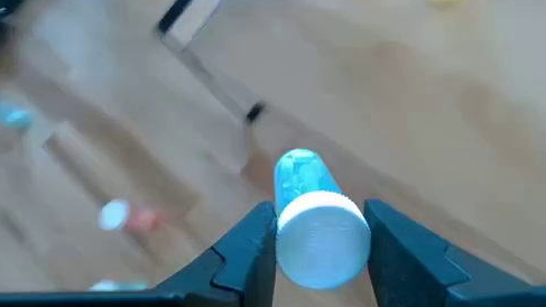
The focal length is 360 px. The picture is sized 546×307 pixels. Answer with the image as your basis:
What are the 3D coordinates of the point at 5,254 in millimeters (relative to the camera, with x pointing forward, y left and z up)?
(456, 328, -124)

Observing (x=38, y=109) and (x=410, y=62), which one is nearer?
(x=410, y=62)

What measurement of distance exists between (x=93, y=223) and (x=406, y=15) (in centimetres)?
39.8

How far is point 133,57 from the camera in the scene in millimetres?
484

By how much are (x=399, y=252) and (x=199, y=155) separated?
36.1 centimetres

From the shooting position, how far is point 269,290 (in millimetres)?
86

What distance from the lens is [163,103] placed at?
0.452 meters

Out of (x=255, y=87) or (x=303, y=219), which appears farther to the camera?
(x=255, y=87)

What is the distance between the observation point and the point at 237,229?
84mm

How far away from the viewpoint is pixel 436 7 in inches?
9.27

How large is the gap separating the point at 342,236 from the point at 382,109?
5.87 inches

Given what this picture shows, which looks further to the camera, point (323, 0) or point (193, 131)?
point (193, 131)

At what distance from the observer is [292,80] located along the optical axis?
246 mm

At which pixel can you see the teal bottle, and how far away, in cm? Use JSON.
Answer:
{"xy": [308, 214], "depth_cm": 9.1}

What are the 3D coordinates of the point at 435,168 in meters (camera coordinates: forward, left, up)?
(0.206, -0.094, -0.009)

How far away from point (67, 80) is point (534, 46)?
1.736ft

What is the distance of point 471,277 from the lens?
61mm

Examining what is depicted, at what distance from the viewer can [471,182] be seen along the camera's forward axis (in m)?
0.198
